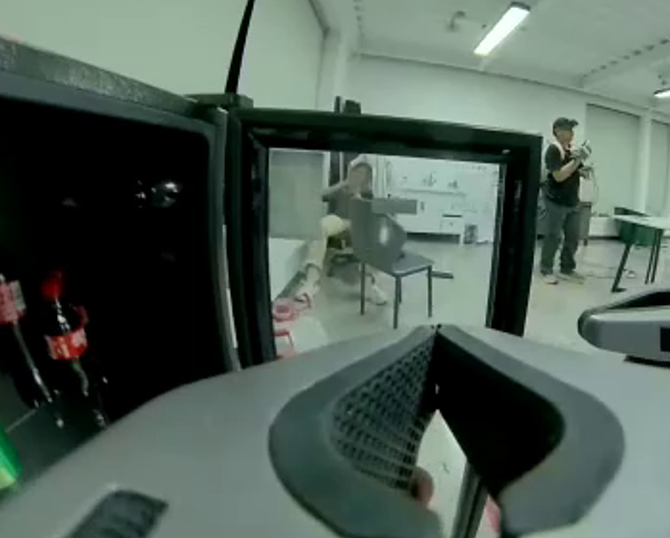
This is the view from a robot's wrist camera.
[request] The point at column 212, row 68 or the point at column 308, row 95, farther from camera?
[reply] the point at column 308, row 95
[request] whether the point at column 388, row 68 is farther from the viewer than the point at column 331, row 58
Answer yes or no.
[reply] yes
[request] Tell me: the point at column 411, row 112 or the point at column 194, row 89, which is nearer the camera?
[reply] the point at column 194, row 89
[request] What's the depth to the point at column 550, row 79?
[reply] roughly 3.05 metres
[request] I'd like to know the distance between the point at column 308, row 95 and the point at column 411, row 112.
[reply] roughly 1.86 metres
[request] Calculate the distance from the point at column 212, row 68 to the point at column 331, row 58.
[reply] roughly 2.33 metres
